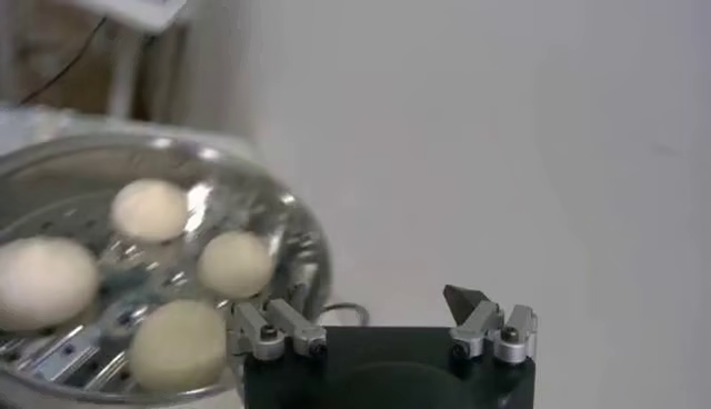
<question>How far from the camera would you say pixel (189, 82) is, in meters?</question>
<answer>1.295 m</answer>
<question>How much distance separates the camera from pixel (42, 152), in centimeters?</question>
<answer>32.2 cm</answer>
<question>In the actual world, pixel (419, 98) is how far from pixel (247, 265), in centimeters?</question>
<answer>32.7 cm</answer>
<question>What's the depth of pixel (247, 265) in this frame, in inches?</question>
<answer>14.5 in</answer>
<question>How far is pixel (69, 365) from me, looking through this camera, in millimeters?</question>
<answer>274 mm</answer>
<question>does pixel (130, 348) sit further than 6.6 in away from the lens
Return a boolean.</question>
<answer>true</answer>
